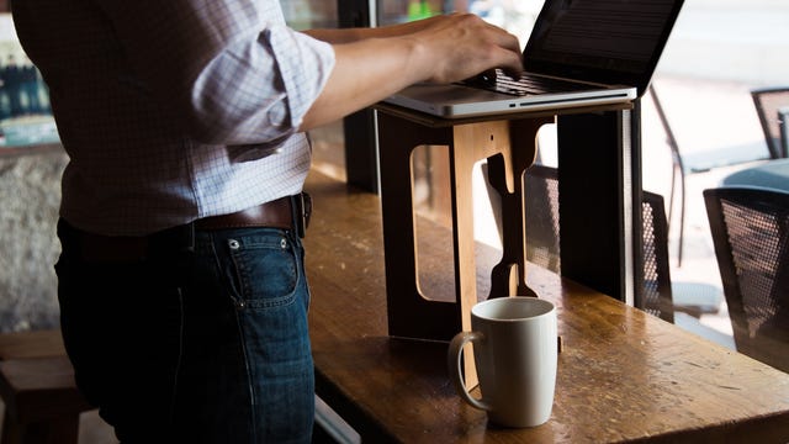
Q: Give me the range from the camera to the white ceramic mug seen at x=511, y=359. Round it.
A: 1.4 m
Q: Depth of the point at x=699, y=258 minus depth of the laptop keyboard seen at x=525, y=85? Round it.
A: 0.3 m
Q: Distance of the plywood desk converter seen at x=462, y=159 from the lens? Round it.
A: 1.6 m
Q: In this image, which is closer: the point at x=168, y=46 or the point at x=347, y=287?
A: the point at x=168, y=46
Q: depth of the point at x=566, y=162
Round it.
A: 2.0 m
